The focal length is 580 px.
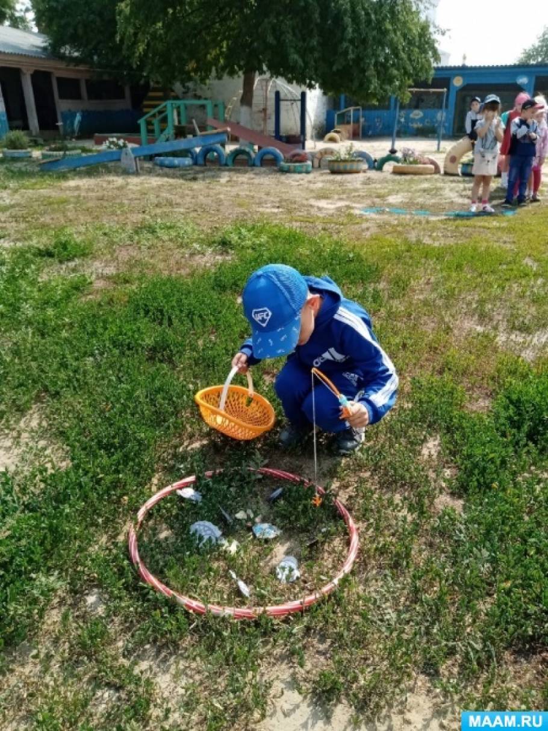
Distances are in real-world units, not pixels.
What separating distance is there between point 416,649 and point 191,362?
7.91ft

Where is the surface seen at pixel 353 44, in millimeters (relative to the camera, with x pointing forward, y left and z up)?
(15516, -2105, 8531)

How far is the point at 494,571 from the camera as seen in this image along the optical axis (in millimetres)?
2318

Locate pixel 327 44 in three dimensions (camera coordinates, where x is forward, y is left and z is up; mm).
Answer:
(15891, -1467, 8737)

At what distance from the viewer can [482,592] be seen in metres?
2.21

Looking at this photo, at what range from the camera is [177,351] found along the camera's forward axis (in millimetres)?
4098

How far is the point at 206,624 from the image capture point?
2.16m

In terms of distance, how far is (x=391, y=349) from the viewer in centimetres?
417

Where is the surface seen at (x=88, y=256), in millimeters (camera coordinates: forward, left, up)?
(6418, 2042, 1205)

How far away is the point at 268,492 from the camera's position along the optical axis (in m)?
2.87

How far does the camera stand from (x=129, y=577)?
2.28 metres

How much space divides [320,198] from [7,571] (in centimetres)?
916

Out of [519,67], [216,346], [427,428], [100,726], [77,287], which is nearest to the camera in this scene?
[100,726]

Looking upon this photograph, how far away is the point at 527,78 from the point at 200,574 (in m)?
32.5

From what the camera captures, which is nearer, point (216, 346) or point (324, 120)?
point (216, 346)

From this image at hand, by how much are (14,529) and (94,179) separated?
11.6 m

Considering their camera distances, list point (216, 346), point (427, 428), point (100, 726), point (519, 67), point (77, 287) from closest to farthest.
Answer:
point (100, 726)
point (427, 428)
point (216, 346)
point (77, 287)
point (519, 67)

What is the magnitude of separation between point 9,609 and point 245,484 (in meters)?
1.15

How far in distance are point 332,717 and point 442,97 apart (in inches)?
1337

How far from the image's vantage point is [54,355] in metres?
4.04

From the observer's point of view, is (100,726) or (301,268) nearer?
(100,726)

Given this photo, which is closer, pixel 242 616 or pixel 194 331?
pixel 242 616

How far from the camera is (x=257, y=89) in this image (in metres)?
25.8
